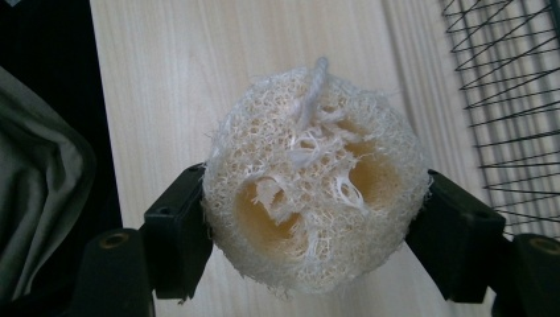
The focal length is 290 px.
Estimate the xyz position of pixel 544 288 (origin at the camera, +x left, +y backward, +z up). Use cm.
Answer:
(-4.7, -5.0, -2.3)

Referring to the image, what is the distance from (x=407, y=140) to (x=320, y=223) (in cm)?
2.9

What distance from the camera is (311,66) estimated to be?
19.9cm

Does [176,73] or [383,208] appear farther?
[176,73]

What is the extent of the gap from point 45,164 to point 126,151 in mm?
151

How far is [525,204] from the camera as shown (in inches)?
7.22

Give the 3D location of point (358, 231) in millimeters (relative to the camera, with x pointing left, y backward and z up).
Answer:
(-19, -69, -18)

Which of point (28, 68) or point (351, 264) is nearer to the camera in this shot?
point (351, 264)

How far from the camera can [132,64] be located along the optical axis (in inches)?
8.24

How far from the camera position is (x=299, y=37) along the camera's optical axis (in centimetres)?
20.2

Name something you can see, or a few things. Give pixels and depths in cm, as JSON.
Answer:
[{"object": "loofah sponge", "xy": [315, 181], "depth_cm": 6.7}, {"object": "basket", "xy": [507, 99], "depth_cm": 18.8}]

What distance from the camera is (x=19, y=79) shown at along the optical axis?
0.294 meters

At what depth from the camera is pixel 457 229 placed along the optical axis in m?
0.067

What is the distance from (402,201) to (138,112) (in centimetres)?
19.5

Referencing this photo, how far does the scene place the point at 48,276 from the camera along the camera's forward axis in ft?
0.931

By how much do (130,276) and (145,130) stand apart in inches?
6.77

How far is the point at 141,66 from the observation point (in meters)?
0.209

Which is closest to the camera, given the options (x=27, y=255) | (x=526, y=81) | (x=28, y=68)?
(x=526, y=81)
